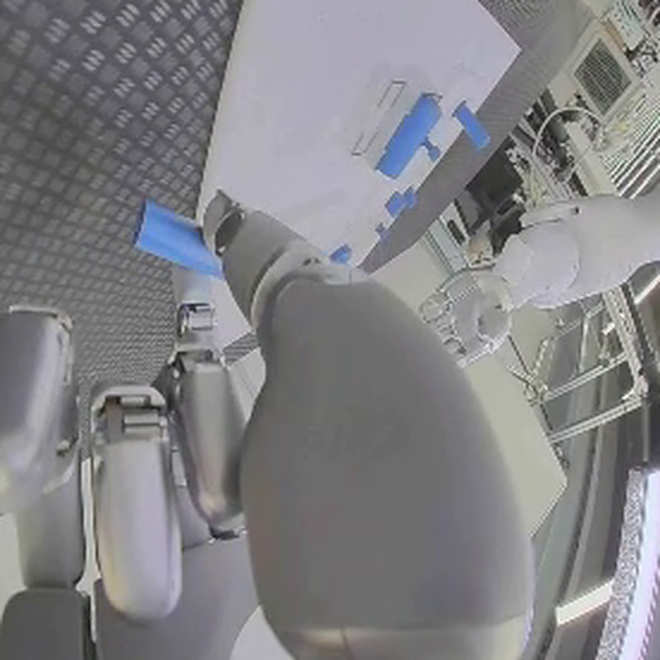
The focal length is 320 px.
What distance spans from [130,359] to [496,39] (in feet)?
1.414

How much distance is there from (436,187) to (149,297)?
1.653 ft

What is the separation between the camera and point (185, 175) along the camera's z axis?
6.00 inches

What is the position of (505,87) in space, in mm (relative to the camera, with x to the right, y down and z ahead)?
(260, -269, 384)

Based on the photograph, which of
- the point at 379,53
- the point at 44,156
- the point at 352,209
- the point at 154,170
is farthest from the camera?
the point at 352,209

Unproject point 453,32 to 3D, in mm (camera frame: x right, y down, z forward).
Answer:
(102, -178, 202)

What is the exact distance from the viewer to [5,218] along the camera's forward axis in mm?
82

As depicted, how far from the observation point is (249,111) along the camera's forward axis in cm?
14.5

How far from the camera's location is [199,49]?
10.4 cm

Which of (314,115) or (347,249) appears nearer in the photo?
(314,115)

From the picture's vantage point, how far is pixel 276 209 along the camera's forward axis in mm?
236

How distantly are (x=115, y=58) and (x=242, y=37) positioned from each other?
5.2cm

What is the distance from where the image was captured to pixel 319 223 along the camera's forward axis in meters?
0.314

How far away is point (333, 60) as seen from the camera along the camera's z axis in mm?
156

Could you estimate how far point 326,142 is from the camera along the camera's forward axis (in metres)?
0.212

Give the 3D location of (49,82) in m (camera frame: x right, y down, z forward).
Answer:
(-0.087, -0.068, 0.067)

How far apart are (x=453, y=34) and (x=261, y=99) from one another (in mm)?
169

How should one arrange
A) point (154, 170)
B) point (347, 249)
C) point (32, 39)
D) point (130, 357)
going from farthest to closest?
point (347, 249) > point (130, 357) > point (154, 170) > point (32, 39)

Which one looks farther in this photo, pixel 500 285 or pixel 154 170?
pixel 500 285

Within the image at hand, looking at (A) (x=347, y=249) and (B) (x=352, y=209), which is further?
(A) (x=347, y=249)

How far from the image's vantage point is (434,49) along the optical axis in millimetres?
204

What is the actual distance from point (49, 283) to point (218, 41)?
0.423 ft

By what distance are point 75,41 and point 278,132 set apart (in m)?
0.119
